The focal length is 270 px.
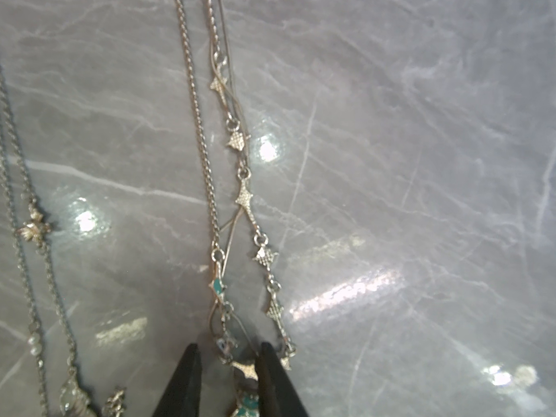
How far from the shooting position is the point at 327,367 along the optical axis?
0.104 meters

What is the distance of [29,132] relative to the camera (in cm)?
7.9

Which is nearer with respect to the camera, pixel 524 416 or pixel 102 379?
pixel 102 379

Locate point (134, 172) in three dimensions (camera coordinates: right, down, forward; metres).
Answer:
(-0.051, -0.012, 0.088)

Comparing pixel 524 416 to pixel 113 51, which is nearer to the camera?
pixel 113 51

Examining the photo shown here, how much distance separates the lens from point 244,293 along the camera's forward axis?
0.318 feet

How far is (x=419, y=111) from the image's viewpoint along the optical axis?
0.361 feet

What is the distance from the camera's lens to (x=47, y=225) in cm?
8.0

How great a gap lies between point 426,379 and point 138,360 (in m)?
0.107

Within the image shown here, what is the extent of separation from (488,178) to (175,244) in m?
0.118

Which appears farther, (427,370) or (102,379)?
(427,370)

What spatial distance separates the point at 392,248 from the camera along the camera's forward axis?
0.357ft

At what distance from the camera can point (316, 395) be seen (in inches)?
4.08

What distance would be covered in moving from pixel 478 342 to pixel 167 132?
5.36 inches

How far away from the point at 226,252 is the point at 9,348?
8.2 cm

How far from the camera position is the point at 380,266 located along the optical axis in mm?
108

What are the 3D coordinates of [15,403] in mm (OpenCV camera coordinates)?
(-91, 64, 80)

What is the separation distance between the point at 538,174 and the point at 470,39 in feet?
0.177

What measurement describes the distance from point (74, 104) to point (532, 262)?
0.177 metres

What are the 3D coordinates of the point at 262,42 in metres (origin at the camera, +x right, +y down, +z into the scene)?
(-0.006, -0.056, 0.097)

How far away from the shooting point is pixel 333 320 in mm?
104
